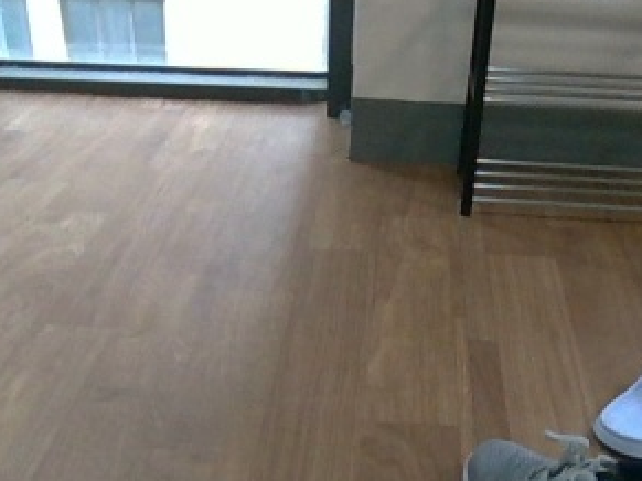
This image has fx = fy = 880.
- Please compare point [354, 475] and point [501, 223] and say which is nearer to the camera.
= point [354, 475]
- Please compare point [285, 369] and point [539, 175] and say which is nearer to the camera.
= point [285, 369]
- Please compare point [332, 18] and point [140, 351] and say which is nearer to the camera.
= point [140, 351]
